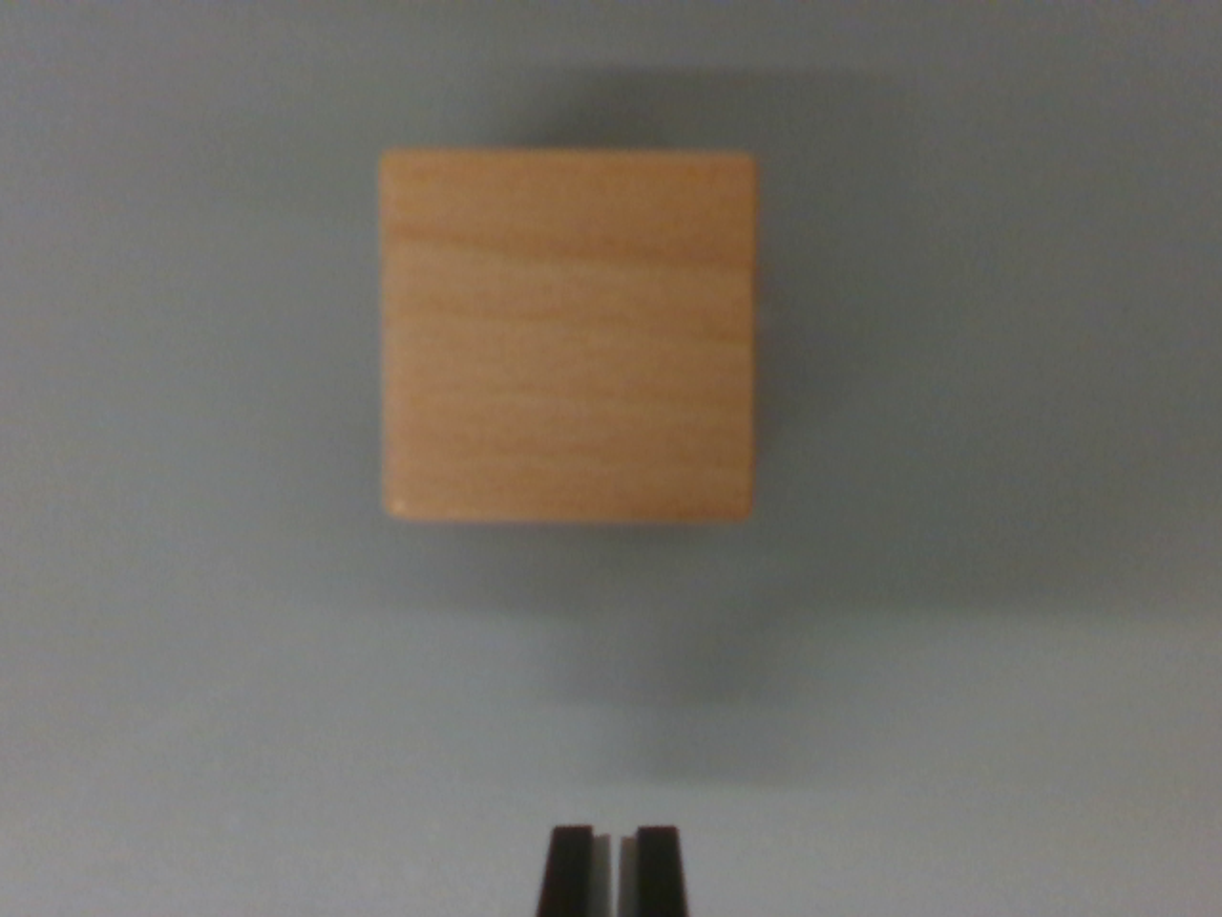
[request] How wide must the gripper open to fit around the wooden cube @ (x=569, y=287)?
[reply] 0.043 metres.
